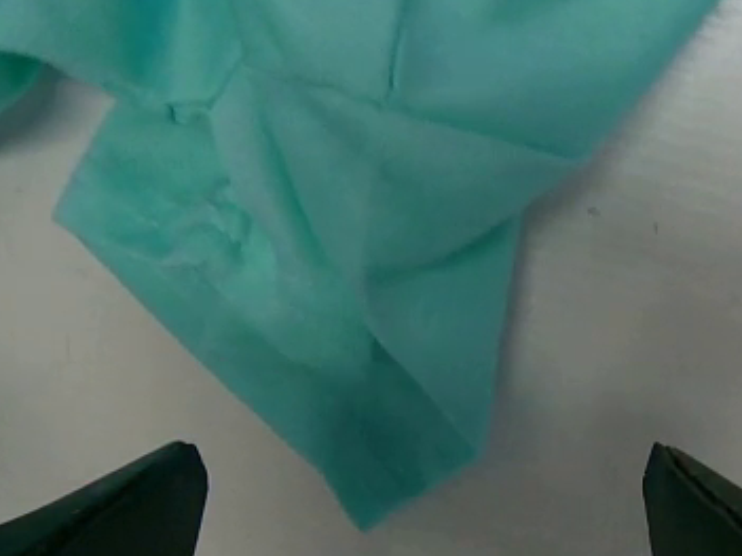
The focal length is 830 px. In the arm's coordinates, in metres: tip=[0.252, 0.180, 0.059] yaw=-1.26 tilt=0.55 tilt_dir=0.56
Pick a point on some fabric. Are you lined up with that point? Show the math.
Fabric: pixel (360, 53)
Spot straight below the gripper: (448, 405)
Gap right in the picture ≈ -0.011 m
Gap up in the picture ≈ 0.070 m
Picture right, in the arm's axes = (cos(yaw), sin(yaw)) = (cos(-1.26), sin(-1.26)) = (0.306, -0.952)
Picture up, in the arm's axes = (-sin(yaw), cos(yaw)) = (0.952, 0.306)
Move = gap right · picture right + gap up · picture up = -0.011 · (0.306, -0.952) + 0.070 · (0.952, 0.306) = (0.063, 0.032) m
Target = tip + move = (0.252, 0.180) + (0.063, 0.032) = (0.315, 0.212) m
Distance to move = √(0.063² + 0.032²) = 0.071 m
Lined up (within 0.02 m)? 0.071 ≥ 0.02, so no
